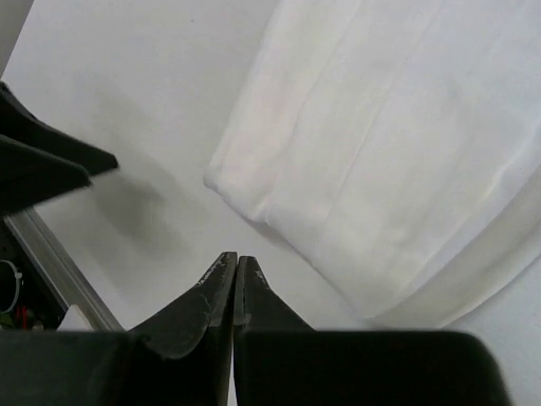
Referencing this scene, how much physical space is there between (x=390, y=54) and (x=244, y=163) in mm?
109

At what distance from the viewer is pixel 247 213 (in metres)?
0.279

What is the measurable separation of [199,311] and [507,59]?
0.630 feet

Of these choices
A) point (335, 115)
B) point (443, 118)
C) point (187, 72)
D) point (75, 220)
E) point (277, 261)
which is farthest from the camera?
point (75, 220)

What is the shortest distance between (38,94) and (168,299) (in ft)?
1.178

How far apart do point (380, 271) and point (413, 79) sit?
0.339ft

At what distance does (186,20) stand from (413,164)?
12.17 inches

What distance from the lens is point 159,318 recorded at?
3.42 inches

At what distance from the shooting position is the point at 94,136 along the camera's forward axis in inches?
18.76

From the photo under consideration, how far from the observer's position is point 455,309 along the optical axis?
24.2 centimetres

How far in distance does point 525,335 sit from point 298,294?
0.494 feet

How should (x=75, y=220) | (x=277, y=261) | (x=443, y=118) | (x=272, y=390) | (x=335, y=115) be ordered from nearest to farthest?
1. (x=272, y=390)
2. (x=443, y=118)
3. (x=335, y=115)
4. (x=277, y=261)
5. (x=75, y=220)

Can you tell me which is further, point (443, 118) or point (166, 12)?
point (166, 12)

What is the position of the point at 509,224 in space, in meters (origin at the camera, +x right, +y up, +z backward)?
(0.118, -0.011, -0.207)

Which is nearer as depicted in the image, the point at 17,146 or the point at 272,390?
the point at 272,390

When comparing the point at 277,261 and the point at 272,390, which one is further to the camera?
the point at 277,261

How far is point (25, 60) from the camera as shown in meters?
0.576

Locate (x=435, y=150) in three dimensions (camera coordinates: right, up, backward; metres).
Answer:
(0.082, 0.026, -0.210)

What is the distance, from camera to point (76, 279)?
463 millimetres

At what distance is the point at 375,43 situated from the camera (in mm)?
244

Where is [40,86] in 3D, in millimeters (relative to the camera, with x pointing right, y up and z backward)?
(-310, 158, -550)

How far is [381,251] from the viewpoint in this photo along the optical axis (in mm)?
221

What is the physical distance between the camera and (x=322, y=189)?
0.800 ft
